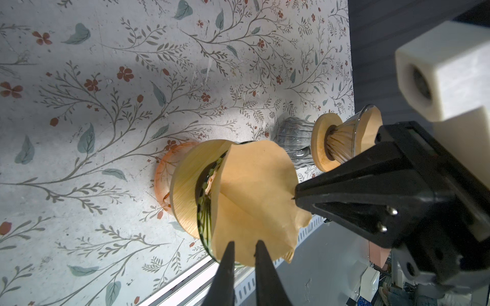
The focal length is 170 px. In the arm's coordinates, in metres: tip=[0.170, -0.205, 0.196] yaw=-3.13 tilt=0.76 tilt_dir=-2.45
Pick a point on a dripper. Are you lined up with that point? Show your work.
Dripper: pixel (185, 190)
Going straight down, the gripper lands at: (189, 210)
Error right in the picture ≈ -0.003 m
Error up in the picture ≈ 0.017 m
Picture right, in the arm's axes = (cos(yaw), sin(yaw)) = (cos(-3.13), sin(-3.13)) = (-1.000, -0.012)
Picture up, in the arm's axes = (-sin(yaw), cos(yaw)) = (0.012, -1.000)
Move = error right × picture right + error up × picture up = -0.003 × (-1.000, -0.012) + 0.017 × (0.012, -1.000) = (0.003, -0.017) m
Goal = tip + move = (0.170, -0.205) + (0.003, -0.017) = (0.173, -0.222) m
Distance to move = √(0.003² + (-0.017)²) = 0.017 m
Lined up (within 0.02 m)? 0.017 < 0.02, so yes
